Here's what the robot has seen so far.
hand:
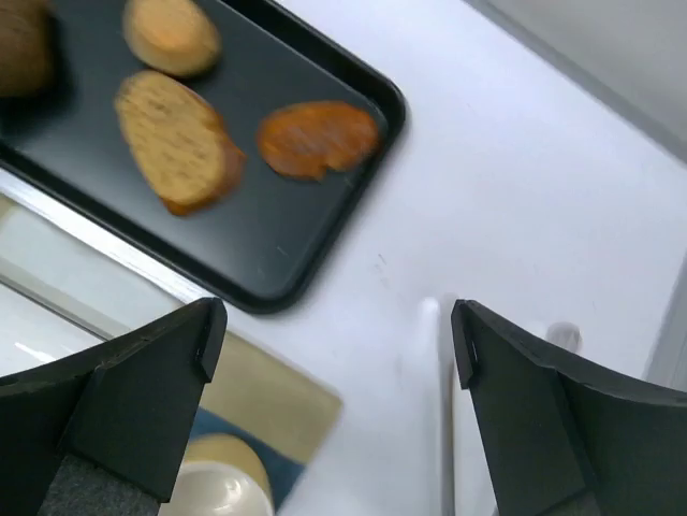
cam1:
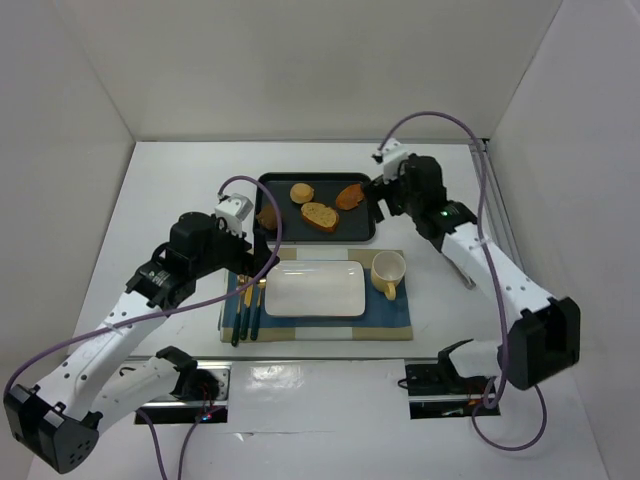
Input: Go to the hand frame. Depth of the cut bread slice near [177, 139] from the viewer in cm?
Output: From the look of it, the cut bread slice near [177, 139] is 33 cm from the camera.
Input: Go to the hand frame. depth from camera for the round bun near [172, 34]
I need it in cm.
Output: The range from the camera to the round bun near [172, 34] is 33 cm.
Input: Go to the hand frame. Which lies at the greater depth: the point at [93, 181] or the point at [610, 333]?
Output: Of the two, the point at [93, 181] and the point at [610, 333], the farther is the point at [610, 333].
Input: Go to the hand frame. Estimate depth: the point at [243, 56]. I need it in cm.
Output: The distance from the camera to the point at [243, 56] comes out to 38 cm.
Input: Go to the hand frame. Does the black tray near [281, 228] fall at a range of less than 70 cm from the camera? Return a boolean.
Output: true
